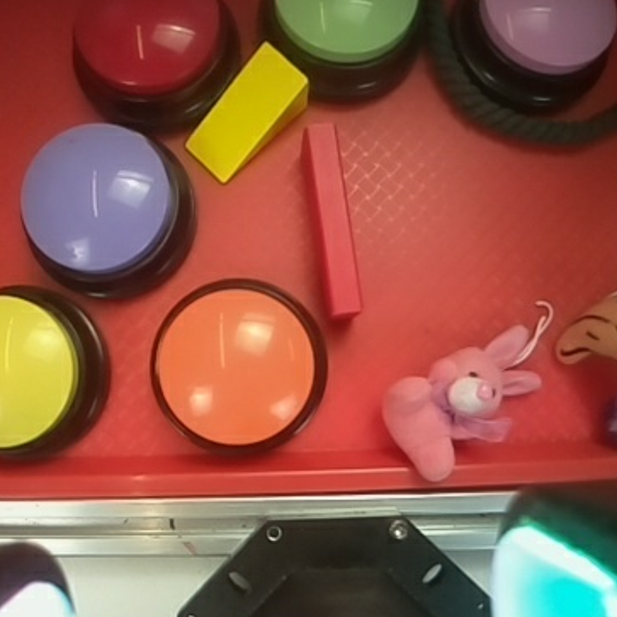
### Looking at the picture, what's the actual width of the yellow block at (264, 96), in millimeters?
33 millimeters

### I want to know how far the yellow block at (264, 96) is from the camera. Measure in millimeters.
277 millimeters

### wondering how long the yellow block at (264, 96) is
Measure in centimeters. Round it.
6 centimeters

